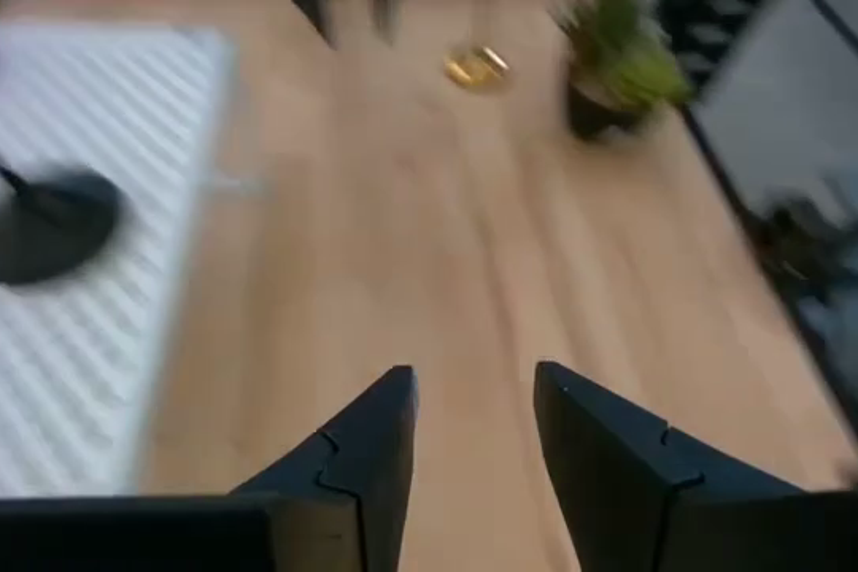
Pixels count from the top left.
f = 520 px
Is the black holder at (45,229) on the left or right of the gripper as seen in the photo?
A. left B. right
A
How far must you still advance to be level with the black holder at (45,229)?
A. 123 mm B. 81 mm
A
